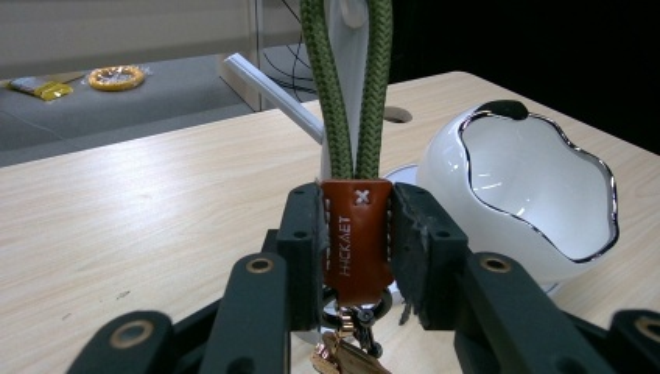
Q: Is the spot at (192, 198) further away from the camera than the spot at (140, 28)?
A: No
B: Yes
A: A: No
Q: Work out how far the spot at (77, 161) is from the camera's viewpoint.
A: 18.3 cm
B: 33.3 cm
C: 60.6 cm
A: B: 33.3 cm
Q: From where the camera sits, does the spot at (154, 150) lie nearer than the spot at (385, 259)?
A: Yes
B: No
A: B: No
Q: Identify whichever of the spot at (626, 265) and the spot at (55, 80) lies farther from the camera.
A: the spot at (55, 80)
B: the spot at (626, 265)
A: A: the spot at (55, 80)
Q: Judging from the image, how far is the spot at (154, 150) from the spot at (140, 28)?
A: 28.5 cm
B: 110.8 cm
C: 70.5 cm
D: 44.8 cm
A: B: 110.8 cm
Q: I need the actual distance from the spot at (385, 259) to the spot at (77, 161), not the on-screen one.
A: 23.7 cm
B: 36.3 cm
A: B: 36.3 cm
Q: Can you estimate how far the spot at (192, 198) is from the spot at (55, 80)?
A: 192.6 cm
B: 379.0 cm
C: 745.9 cm
A: A: 192.6 cm
